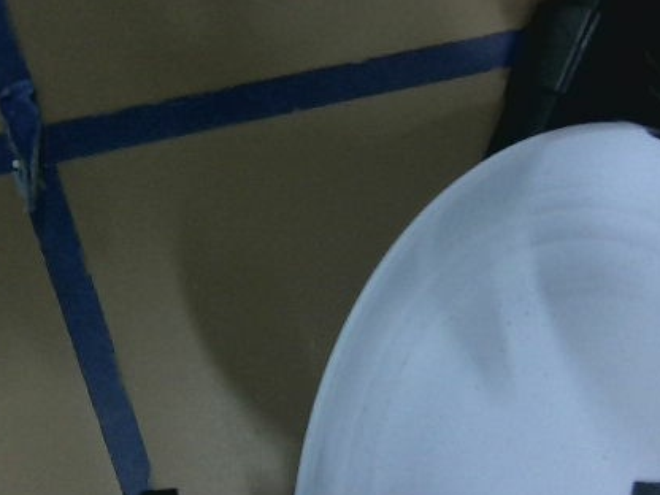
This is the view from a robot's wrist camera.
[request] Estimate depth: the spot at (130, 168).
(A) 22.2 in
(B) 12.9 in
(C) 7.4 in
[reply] C
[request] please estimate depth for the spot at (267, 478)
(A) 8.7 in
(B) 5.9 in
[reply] A
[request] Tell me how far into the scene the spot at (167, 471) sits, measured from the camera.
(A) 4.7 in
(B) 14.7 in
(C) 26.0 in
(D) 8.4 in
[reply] D
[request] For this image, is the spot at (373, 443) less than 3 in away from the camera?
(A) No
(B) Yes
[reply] A
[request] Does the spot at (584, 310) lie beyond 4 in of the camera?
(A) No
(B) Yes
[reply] B
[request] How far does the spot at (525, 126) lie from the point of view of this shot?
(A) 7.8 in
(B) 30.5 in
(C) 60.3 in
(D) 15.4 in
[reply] A
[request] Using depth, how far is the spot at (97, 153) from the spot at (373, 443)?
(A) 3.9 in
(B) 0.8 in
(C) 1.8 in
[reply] A
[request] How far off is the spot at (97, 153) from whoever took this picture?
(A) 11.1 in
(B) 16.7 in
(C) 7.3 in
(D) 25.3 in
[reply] C
